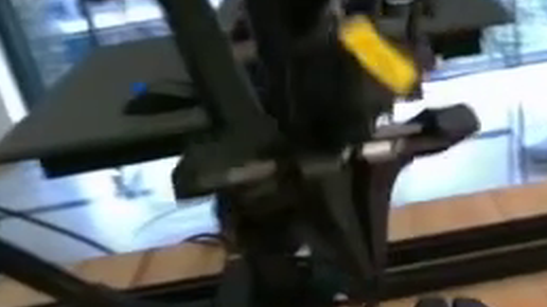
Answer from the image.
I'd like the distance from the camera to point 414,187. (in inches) 103.6
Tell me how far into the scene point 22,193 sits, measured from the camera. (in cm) 344.7
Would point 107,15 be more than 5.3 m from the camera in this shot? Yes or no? No.
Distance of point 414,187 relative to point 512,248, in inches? 79.0
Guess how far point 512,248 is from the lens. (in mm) 650
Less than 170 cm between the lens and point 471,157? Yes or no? No.
